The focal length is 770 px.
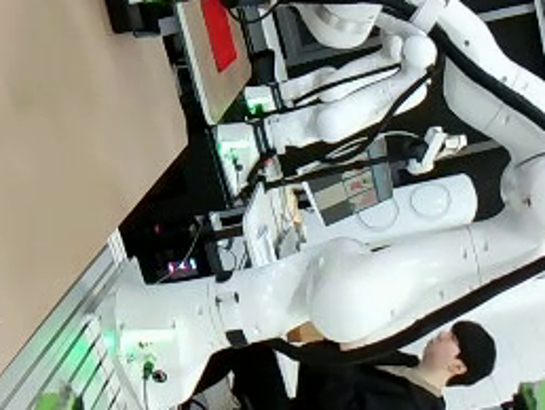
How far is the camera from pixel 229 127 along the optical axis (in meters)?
2.25

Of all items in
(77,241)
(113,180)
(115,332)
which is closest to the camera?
(77,241)

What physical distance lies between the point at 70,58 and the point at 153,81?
1.059ft

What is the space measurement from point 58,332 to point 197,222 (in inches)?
47.13

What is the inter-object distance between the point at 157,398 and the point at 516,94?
67.5 centimetres

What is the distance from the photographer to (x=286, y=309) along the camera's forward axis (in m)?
1.10

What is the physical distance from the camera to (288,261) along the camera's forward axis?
1129 millimetres

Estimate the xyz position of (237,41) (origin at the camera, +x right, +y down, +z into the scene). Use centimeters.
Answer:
(-13.4, -61.8, 285.2)

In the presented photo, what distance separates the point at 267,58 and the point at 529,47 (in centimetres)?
206.9

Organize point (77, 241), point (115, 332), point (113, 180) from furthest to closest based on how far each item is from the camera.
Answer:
point (115, 332) > point (113, 180) > point (77, 241)

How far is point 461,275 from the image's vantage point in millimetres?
1047

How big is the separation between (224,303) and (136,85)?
0.34 meters

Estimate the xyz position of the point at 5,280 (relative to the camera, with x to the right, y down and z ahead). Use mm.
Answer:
(-194, 55, 531)

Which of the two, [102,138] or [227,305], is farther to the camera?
[227,305]

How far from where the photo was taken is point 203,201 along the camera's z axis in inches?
82.95

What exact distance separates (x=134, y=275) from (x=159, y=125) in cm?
24.9

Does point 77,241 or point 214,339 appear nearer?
point 77,241

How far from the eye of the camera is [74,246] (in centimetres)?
68.0

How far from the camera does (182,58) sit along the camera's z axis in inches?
78.17

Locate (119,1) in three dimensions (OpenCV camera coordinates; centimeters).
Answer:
(-19.4, -25.5, 92.6)

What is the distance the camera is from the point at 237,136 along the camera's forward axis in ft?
7.51

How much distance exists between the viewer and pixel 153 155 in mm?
1000
